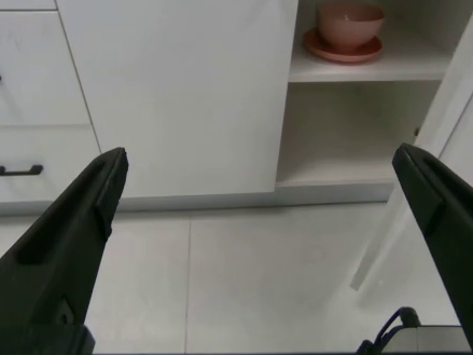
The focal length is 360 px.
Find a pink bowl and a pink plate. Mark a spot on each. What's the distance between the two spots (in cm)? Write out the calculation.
Pink bowl: pixel (355, 24), depth ≈ 71.6 cm
Pink plate: pixel (366, 52), depth ≈ 74.6 cm
Gap in the image plane ≈ 5.8 cm
Depth gap = 74.6 − 71.6 = 3.0 cm
Distance = √(gap in the image plane² + depth gap²) = √(5.8² + 3.0²) = 6.5 cm
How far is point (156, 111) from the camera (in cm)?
70.1
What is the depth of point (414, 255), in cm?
88.7
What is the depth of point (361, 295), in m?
0.812
